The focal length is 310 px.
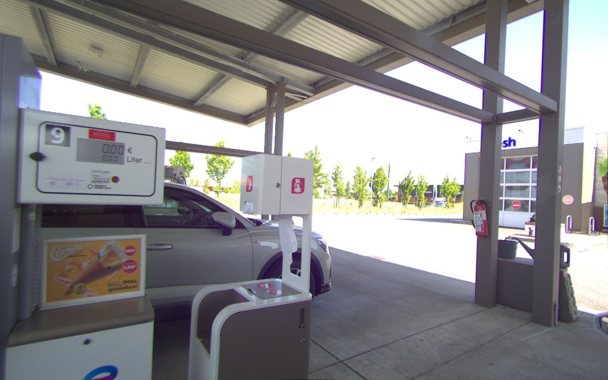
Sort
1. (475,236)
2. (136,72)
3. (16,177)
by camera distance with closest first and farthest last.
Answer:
(16,177) < (136,72) < (475,236)

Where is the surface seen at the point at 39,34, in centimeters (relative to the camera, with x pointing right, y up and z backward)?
(-108, 61, -126)

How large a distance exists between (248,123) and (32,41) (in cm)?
1398

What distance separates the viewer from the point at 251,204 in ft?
6.29

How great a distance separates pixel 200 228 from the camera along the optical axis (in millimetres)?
3024

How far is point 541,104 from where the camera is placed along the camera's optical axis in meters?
3.55

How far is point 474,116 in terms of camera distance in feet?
13.3

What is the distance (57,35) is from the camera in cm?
125

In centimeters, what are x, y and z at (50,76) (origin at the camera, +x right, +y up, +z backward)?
(-105, 46, -128)

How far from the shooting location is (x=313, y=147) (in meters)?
33.3

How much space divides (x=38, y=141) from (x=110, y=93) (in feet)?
1.47

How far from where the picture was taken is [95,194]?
3.68 ft

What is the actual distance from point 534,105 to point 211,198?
12.5 feet

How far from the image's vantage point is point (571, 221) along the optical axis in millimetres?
13562

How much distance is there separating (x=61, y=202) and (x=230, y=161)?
23.9m

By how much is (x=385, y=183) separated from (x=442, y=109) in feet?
120

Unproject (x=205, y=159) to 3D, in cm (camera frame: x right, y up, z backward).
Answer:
(-770, 242, -2386)

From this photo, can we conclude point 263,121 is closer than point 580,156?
Yes

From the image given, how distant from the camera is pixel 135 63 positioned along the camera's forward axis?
144 cm

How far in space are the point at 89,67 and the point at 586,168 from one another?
743 inches

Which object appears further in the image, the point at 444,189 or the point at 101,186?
the point at 444,189

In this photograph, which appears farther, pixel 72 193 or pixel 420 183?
pixel 420 183

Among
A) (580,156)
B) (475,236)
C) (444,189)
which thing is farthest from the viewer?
(444,189)
